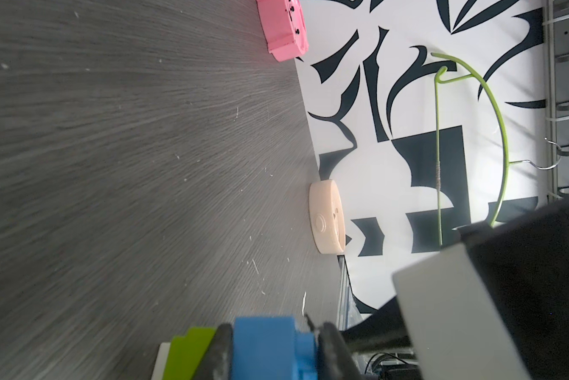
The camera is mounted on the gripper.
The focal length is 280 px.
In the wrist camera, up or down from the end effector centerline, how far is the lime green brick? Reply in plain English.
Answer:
From the hand camera's perspective, the lime green brick is offset from the gripper centerline by 3.1cm down.
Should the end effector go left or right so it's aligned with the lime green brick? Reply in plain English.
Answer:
From the hand's current position, the lime green brick is to the left.
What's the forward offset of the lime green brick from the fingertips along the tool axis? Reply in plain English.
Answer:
The lime green brick lies ahead of the gripper tips, along the gripper axis, by 0.9cm.
